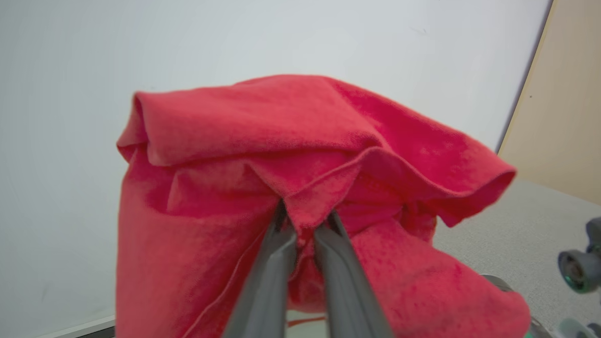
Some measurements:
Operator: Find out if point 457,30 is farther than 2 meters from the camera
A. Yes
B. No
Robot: B
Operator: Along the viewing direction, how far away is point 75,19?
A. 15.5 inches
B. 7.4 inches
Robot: A
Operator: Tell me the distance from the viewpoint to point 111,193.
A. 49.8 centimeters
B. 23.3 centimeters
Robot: A
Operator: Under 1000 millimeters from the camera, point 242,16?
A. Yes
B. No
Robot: A
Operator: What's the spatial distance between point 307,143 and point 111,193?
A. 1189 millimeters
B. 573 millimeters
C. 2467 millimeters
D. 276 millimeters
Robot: B
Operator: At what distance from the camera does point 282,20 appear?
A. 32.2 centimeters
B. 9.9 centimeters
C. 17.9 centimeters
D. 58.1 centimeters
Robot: D
